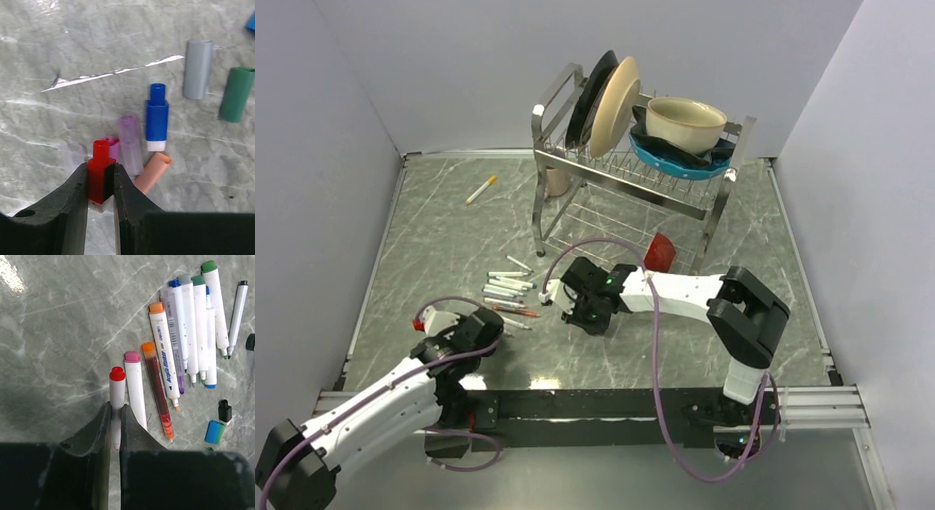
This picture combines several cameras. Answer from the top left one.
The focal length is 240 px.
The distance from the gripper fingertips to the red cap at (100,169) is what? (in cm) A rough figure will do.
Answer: 2cm
